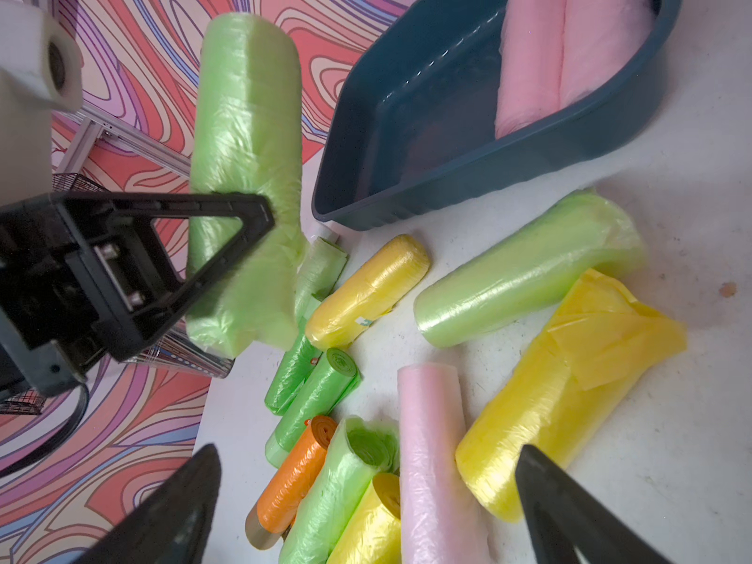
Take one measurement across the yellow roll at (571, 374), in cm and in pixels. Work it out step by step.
Actual span ≈ 13.8 cm
Endpoints: (466, 484), (641, 303)
Span in pixels = √((641 − 466)² + (484 − 303)²) = 252 px
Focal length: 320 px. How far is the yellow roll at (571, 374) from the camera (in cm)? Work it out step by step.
Distance from the camera = focal length × actual span / span in pixels = 320 × 13.8 / 252 = 17.5 cm
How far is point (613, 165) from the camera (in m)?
0.23
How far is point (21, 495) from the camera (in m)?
0.55
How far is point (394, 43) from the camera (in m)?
0.42
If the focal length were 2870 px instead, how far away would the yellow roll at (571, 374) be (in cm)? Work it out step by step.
Distance from the camera = focal length × actual span / span in pixels = 2870 × 13.8 / 252 = 157.2 cm
